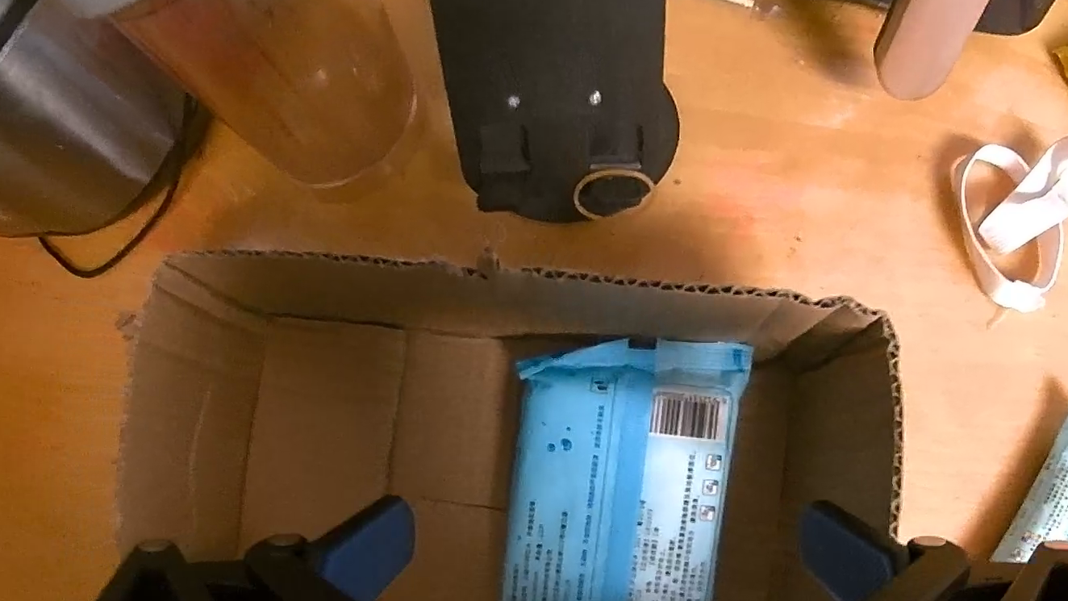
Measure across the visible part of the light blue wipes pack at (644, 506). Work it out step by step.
Physical size ≈ 7.0 cm
Edge pixels: (512, 493), (721, 515)
Size in the image = √((721 - 512)² + (515 - 493)²) = 210 px
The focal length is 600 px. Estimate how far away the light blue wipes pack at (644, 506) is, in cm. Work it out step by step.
Depth = focal length · physical size / size in the image = 600 · 7.0 / 210 = 20.0 cm
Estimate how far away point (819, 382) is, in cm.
18.9
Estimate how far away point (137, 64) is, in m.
0.165
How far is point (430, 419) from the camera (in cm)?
21.7
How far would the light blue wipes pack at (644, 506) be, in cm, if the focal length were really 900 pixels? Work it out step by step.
Depth = focal length · physical size / size in the image = 900 · 7.0 / 210 = 30.0 cm
